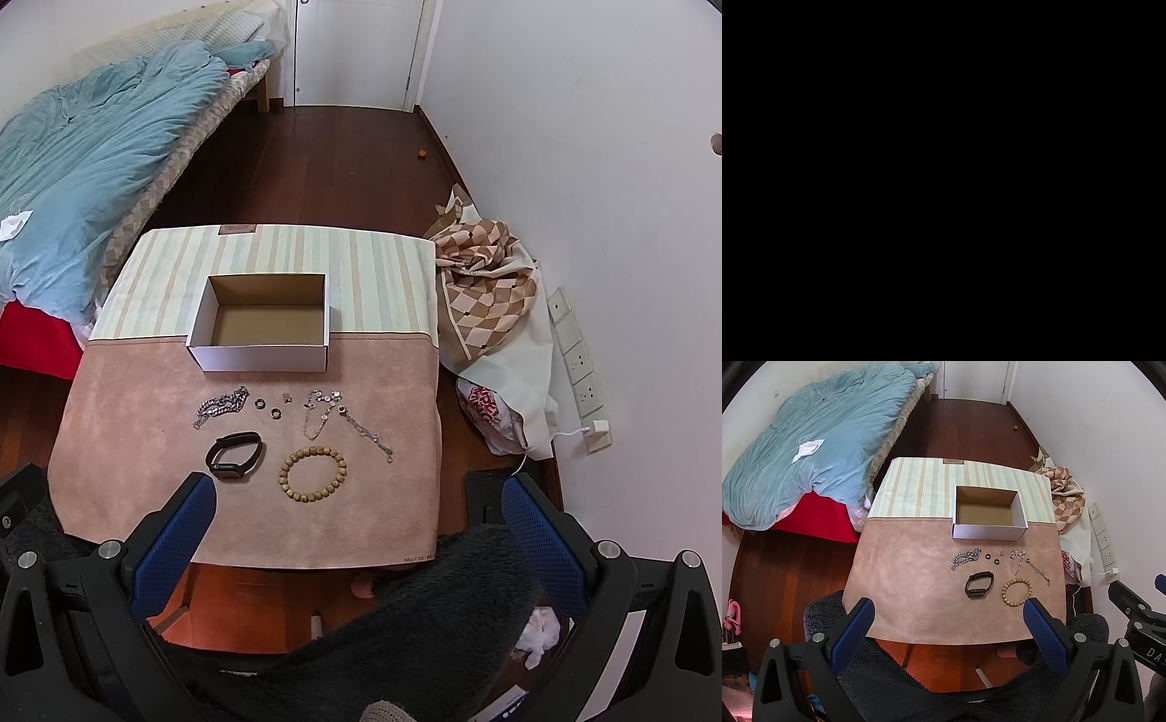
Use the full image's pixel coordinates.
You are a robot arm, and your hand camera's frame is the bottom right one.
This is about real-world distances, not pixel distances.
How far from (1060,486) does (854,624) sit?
1078mm

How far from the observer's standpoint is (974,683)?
2.077ft

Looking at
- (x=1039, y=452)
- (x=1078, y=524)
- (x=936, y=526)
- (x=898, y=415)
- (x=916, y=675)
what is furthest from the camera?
(x=1039, y=452)

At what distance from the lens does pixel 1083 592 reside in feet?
2.577

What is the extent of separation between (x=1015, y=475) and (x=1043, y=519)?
0.639ft

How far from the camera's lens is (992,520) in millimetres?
493

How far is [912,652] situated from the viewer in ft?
2.299

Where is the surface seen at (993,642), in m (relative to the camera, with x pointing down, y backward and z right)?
(0.227, -0.353, 0.111)

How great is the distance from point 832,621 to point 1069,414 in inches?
63.03

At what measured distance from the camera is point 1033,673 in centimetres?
29.1

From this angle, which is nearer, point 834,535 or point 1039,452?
point 834,535

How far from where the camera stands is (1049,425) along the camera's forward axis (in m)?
1.089

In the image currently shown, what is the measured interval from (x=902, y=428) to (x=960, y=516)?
26.27 inches

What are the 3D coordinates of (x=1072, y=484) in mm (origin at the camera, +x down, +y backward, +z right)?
(-359, -868, 789)

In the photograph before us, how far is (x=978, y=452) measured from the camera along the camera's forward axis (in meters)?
1.319

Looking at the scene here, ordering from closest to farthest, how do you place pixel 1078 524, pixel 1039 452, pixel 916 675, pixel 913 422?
pixel 916 675 → pixel 1078 524 → pixel 1039 452 → pixel 913 422

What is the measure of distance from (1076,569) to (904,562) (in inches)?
31.26

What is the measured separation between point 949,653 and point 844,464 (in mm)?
841

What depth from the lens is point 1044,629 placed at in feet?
0.258

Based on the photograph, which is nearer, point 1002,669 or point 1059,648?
point 1059,648

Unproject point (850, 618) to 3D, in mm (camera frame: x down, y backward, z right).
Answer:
(41, -84, -51)

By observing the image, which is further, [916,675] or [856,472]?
[916,675]

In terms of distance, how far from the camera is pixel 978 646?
71.9cm
